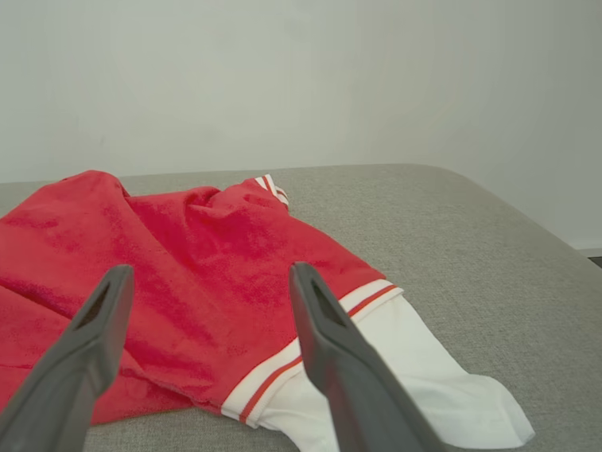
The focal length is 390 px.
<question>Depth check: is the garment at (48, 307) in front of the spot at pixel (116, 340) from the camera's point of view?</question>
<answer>no</answer>
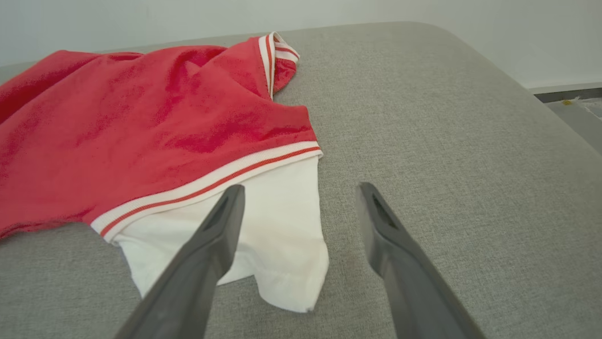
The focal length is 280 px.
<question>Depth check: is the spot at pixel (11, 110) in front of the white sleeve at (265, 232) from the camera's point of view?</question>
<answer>no</answer>
